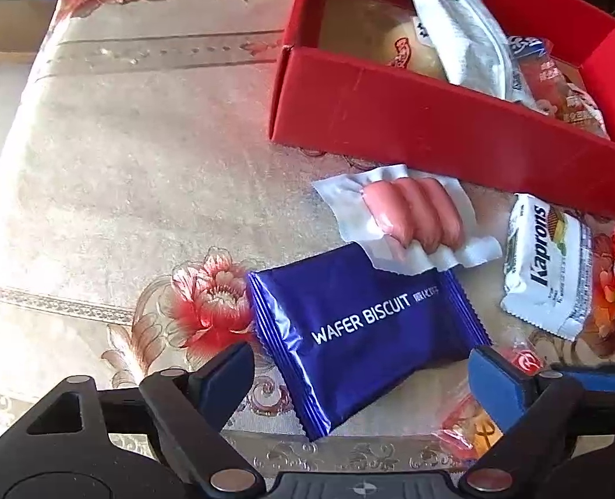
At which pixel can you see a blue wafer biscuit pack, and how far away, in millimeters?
(365, 337), 183 millimeters

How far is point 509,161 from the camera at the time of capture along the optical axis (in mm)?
220

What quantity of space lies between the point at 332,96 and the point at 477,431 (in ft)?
0.561

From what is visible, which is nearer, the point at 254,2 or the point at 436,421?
the point at 436,421

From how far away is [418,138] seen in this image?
21.5cm

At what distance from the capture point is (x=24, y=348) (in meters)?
0.165

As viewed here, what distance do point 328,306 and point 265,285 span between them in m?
0.028

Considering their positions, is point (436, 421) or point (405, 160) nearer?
point (436, 421)

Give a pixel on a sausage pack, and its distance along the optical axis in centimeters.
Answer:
(412,214), 20.7 centimeters

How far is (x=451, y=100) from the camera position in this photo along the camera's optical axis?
0.607 feet

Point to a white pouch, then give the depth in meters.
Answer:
(452,22), 0.206 meters

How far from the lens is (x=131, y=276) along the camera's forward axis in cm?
18.9

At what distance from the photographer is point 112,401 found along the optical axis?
0.286 feet

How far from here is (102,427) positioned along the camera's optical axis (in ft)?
0.238

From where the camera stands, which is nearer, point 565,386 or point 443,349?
point 565,386

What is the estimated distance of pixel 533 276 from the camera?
21.0 cm

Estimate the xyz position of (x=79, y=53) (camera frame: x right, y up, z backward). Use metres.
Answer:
(-0.152, 0.125, -0.235)

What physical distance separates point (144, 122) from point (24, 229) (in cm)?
8.7

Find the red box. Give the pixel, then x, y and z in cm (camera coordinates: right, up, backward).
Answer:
[452, 133], at (7.2, 5.9, -20.6)

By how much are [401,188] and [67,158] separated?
0.585 ft

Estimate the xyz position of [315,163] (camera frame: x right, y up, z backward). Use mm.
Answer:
(4, 46, -232)
